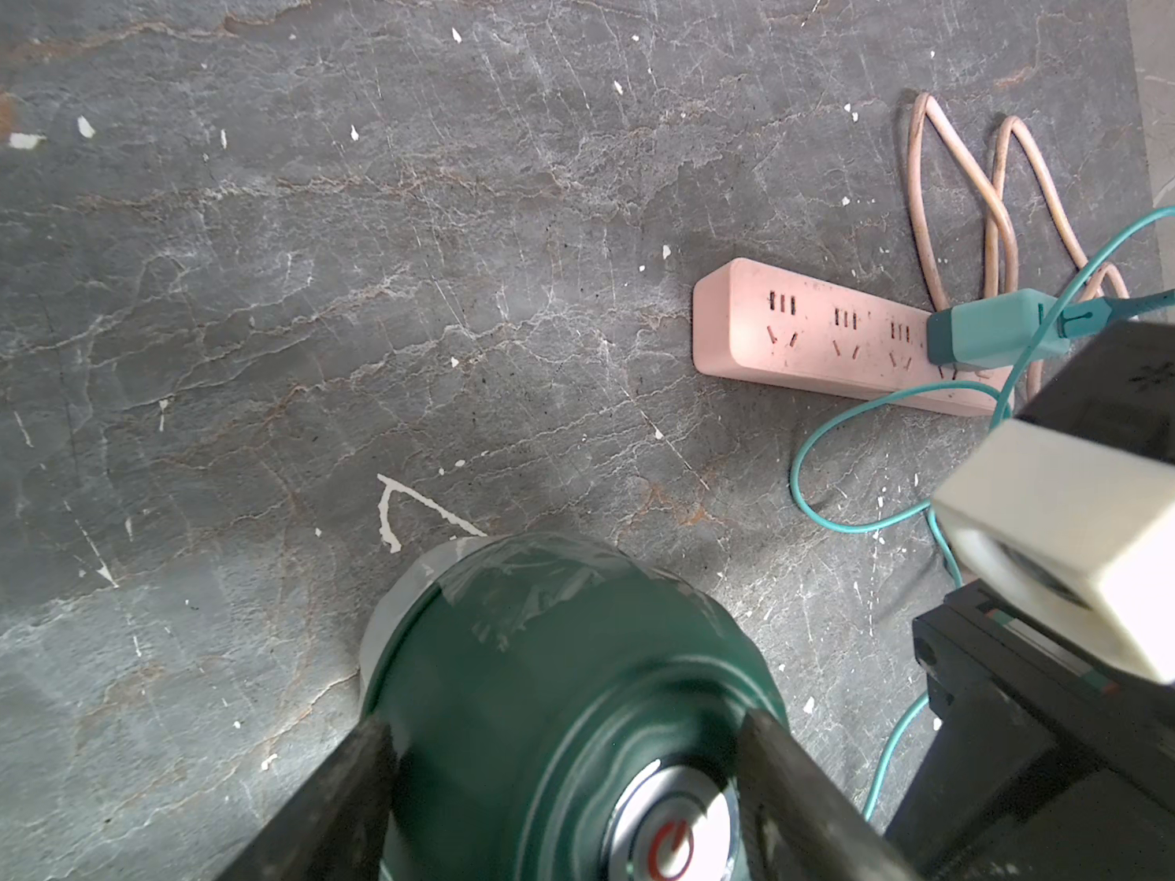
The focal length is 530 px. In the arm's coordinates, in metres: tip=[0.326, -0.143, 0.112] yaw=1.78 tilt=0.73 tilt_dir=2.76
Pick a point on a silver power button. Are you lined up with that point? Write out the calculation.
Silver power button: pixel (669, 851)
Going straight down, the gripper lands at: (562, 750)
Gap right in the picture ≈ 0.012 m
Gap up in the picture ≈ -0.012 m
Picture right, in the arm's axes = (cos(yaw), sin(yaw)) = (cos(1.78), sin(1.78)) = (-0.208, 0.978)
Picture up, in the arm's axes = (-sin(yaw), cos(yaw)) = (-0.978, -0.208)
Move = gap right · picture right + gap up · picture up = 0.012 · (-0.208, 0.978) + (-0.012) · (-0.978, -0.208) = (0.009, 0.014) m
Goal = tip + move = (0.326, -0.143) + (0.009, 0.014) = (0.335, -0.129) m
Distance to move = √(0.009² + 0.014²) = 0.017 m
Lined up (within 0.02 m)? 0.017 < 0.02, so yes
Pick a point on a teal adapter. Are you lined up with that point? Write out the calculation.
Teal adapter: pixel (986, 327)
Going straight down, the gripper lands at: (562, 750)
Gap right in the picture ≈ 0.247 m
Gap up in the picture ≈ 0.124 m
Picture right, in the arm's axes = (cos(yaw), sin(yaw)) = (cos(1.78), sin(1.78)) = (-0.208, 0.978)
Picture up, in the arm's axes = (-sin(yaw), cos(yaw)) = (-0.978, -0.208)
Move = gap right · picture right + gap up · picture up = 0.247 · (-0.208, 0.978) + 0.124 · (-0.978, -0.208) = (-0.173, 0.216) m
Goal = tip + move = (0.326, -0.143) + (-0.173, 0.216) = (0.153, 0.073) m
Distance to move = √((-0.173)² + 0.216²) = 0.277 m
Lined up (within 0.02 m)? 0.277 ≥ 0.02, so no
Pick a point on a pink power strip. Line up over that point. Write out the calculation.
Pink power strip: pixel (815, 327)
Going straight down, the gripper lands at: (562, 750)
Gap right in the picture ≈ 0.161 m
Gap up in the picture ≈ 0.119 m
Picture right, in the arm's axes = (cos(yaw), sin(yaw)) = (cos(1.78), sin(1.78)) = (-0.208, 0.978)
Picture up, in the arm's axes = (-sin(yaw), cos(yaw)) = (-0.978, -0.208)
Move = gap right · picture right + gap up · picture up = 0.161 · (-0.208, 0.978) + 0.119 · (-0.978, -0.208) = (-0.150, 0.133) m
Goal = tip + move = (0.326, -0.143) + (-0.150, 0.133) = (0.176, -0.010) m
Distance to move = √((-0.150)² + 0.133²) = 0.200 m
Lined up before the move (within 0.02 m)? 0.200 ≥ 0.02, so no
